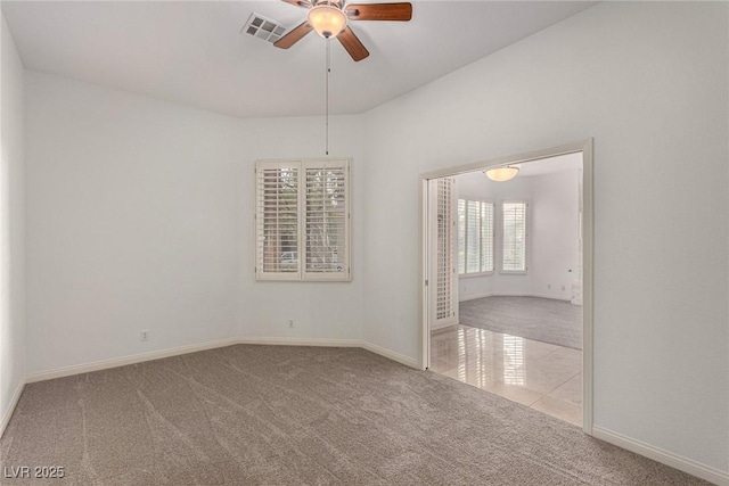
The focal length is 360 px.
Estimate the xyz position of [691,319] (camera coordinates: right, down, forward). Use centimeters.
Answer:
(202, 47, 220)

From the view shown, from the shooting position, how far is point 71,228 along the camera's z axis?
3.81m

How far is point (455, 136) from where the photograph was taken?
3635 mm

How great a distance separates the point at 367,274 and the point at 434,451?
2592mm

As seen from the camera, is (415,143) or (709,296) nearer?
(709,296)

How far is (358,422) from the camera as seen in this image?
9.23 ft

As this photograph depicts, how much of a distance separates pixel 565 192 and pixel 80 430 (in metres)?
9.77

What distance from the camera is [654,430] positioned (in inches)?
92.5

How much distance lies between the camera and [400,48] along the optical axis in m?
3.18

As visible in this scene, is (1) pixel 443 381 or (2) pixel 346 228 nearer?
(1) pixel 443 381

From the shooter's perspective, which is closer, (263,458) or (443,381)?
(263,458)

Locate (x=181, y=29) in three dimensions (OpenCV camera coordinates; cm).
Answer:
(-149, -175, 291)

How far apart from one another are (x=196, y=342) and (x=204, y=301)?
530mm

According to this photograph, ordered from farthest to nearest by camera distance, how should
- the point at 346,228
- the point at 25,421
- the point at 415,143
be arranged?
the point at 346,228 > the point at 415,143 > the point at 25,421

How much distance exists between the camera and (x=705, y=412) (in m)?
2.15

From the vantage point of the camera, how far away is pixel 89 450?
7.98ft

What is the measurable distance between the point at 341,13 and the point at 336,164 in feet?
8.83

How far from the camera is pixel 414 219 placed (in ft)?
13.5

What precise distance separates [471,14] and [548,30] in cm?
70

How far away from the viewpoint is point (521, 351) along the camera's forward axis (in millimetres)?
4707

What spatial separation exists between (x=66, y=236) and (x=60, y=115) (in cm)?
127

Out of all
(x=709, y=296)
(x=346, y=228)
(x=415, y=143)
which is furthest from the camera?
(x=346, y=228)

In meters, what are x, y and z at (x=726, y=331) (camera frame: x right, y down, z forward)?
(2.11, 0.52, 2.08)
